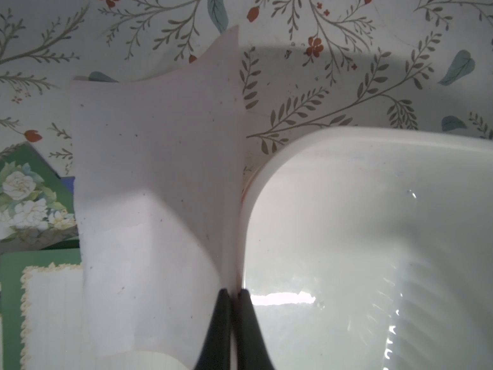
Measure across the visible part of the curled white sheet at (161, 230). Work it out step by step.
Actual size: about 17.5 cm
Edge pixels: (156, 77), (166, 353)
Size in pixels = sqrt((166 - 156)^2 + (353 - 77)^2) = 276 px
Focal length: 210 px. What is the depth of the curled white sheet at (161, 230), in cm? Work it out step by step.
Depth = focal length * actual size / size in pixels = 210 * 17.5 / 276 = 13.3 cm
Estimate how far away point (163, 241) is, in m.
0.15
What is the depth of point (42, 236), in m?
0.14
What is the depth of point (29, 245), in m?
0.14
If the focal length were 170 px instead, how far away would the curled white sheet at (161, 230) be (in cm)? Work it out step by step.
Depth = focal length * actual size / size in pixels = 170 * 17.5 / 276 = 10.8 cm
